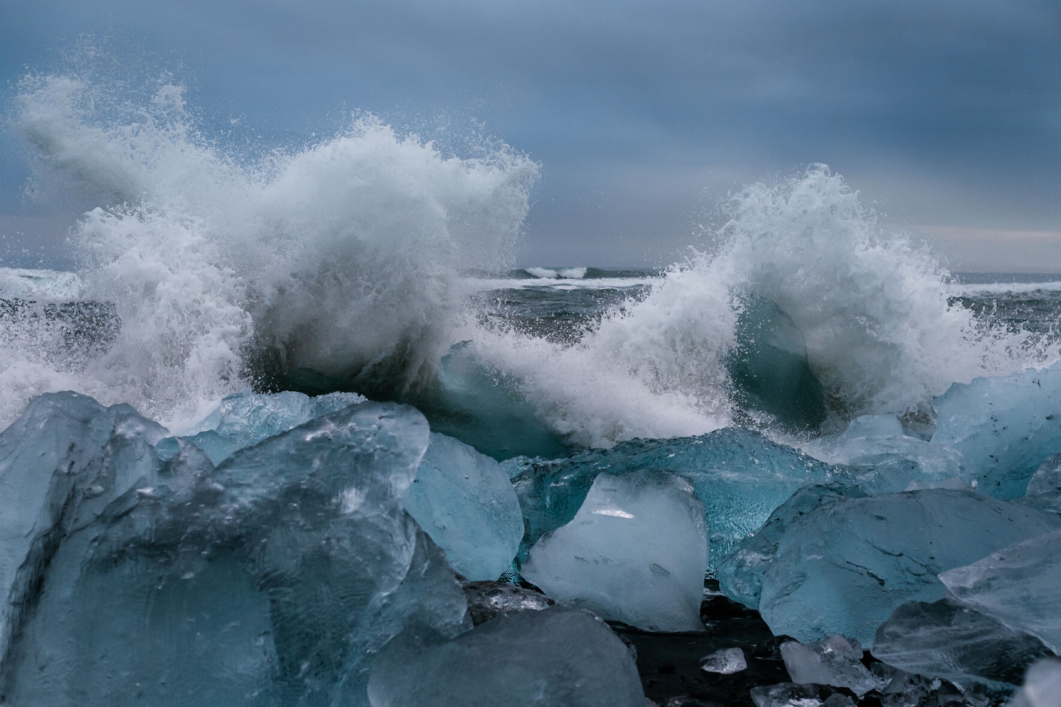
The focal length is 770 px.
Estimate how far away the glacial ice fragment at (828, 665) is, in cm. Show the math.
Edges: (780, 653), (870, 672)
Physical size ~ 18.6 cm
Size in pixels = sqrt((870 - 780)**2 + (672 - 653)**2) = 92 px
Depth = focal length * physical size / size in pixels = 770 * 18.6 / 92 = 155.7 cm
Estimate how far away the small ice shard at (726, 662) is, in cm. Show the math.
Edges: (700, 666), (746, 661)
Physical size ~ 9.8 cm
Size in pixels = sqrt((746 - 700)**2 + (666 - 661)**2) = 46 px
Depth = focal length * physical size / size in pixels = 770 * 9.8 / 46 = 164.0 cm
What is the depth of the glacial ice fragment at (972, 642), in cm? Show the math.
Edges: (888, 619), (1051, 653)
Physical size ~ 31.7 cm
Size in pixels = sqrt((1051 - 888)**2 + (653 - 619)**2) = 167 px
Depth = focal length * physical size / size in pixels = 770 * 31.7 / 167 = 146.2 cm
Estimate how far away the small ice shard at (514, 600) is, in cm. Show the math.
Edges: (471, 621), (554, 601)
Physical size ~ 18.7 cm
Size in pixels = sqrt((554 - 471)**2 + (621 - 601)**2) = 85 px
Depth = focal length * physical size / size in pixels = 770 * 18.7 / 85 = 169.4 cm
